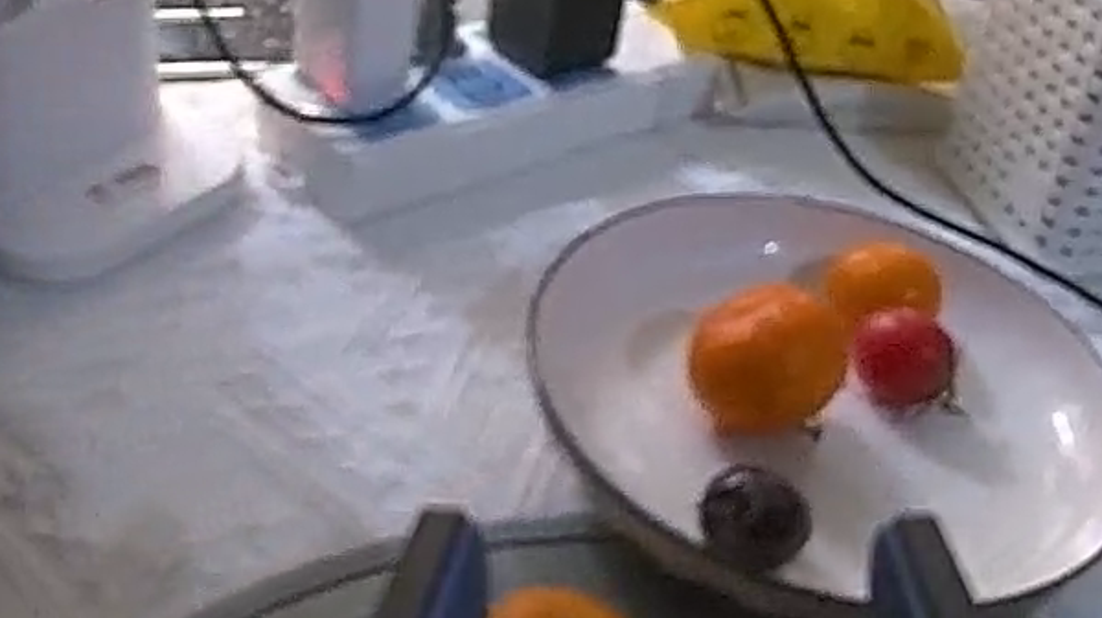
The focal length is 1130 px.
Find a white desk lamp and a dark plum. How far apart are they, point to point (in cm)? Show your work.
White desk lamp: at (72, 111), depth ≈ 32.9 cm
Dark plum: at (757, 515), depth ≈ 25.9 cm
Offset across the image ≈ 24.0 cm
Depth offset = 32.9 - 25.9 = 7.0 cm
Total distance = sqrt(offset across the image^2 + depth offset^2) = sqrt(24.0^2 + 7.0^2) = 25.0 cm
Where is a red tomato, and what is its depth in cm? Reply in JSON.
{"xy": [904, 355], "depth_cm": 32.2}
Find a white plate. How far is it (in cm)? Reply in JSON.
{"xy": [1029, 515], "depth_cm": 30.1}
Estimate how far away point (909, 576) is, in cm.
10.6
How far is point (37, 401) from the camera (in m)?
0.273
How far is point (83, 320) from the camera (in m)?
0.302
